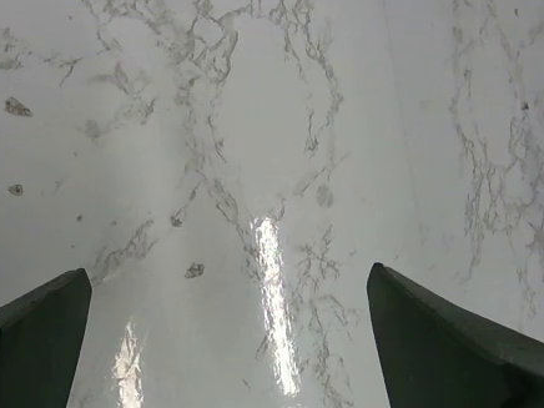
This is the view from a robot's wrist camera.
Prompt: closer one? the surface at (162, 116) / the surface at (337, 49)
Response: the surface at (162, 116)

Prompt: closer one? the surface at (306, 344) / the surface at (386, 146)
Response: the surface at (306, 344)

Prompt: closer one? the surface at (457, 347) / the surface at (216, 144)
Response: the surface at (457, 347)

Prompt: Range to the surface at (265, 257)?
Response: 254 mm

